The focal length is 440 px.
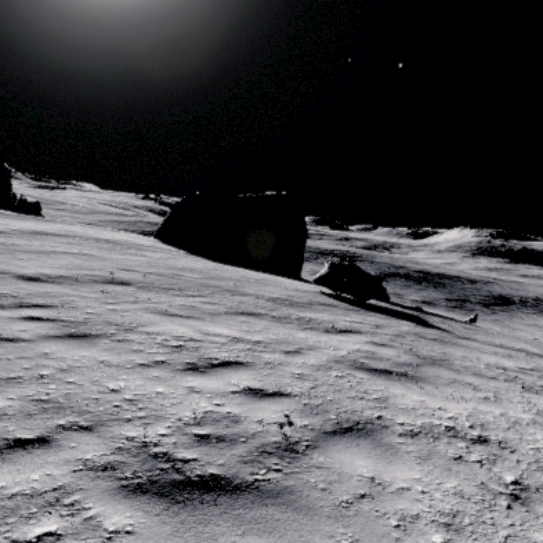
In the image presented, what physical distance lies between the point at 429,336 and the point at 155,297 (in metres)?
6.46

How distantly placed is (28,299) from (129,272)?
221 inches

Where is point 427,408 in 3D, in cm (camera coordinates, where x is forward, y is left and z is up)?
(493, -185, -163)

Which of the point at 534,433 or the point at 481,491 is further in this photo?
the point at 534,433

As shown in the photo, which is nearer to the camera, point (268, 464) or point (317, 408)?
point (268, 464)

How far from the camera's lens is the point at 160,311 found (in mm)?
8699

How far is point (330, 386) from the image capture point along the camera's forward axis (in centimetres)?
531

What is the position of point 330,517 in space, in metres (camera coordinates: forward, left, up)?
(2.72, -0.40, -1.65)

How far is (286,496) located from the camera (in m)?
2.91

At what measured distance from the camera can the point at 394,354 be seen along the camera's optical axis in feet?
25.3

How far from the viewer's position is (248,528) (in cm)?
254

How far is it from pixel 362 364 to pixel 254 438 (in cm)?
333

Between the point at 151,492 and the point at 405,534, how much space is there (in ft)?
5.57

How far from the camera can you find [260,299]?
12270mm

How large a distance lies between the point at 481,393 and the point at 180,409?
4.46 metres

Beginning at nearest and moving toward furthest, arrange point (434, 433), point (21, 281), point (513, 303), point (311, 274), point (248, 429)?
point (248, 429) → point (434, 433) → point (21, 281) → point (311, 274) → point (513, 303)

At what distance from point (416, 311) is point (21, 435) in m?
16.9

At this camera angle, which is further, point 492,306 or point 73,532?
point 492,306

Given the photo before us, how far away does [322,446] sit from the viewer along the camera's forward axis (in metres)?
3.70

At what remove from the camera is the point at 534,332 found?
1966 inches

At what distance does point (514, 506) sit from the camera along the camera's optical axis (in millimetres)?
3058

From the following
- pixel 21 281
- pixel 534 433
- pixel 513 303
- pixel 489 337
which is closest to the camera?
pixel 534 433

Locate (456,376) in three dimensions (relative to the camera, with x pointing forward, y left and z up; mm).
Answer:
(6908, -3055, -1756)
